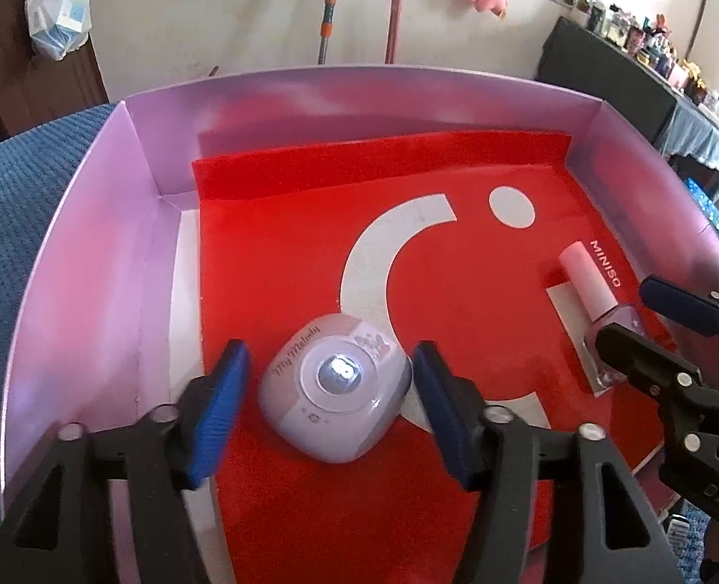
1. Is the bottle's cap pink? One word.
Yes
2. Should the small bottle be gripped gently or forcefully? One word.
Gently
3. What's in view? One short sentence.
A purple box with a red-and-white lining holds a My Melody gadget and a small bottle with a pink cap, with black gripper fingers in front.
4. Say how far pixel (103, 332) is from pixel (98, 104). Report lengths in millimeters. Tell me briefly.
Somewhere around 1274 mm.
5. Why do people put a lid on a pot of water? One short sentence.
A lid traps heat so the water boils faster.
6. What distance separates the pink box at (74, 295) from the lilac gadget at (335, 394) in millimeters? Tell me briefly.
Around 92 mm.
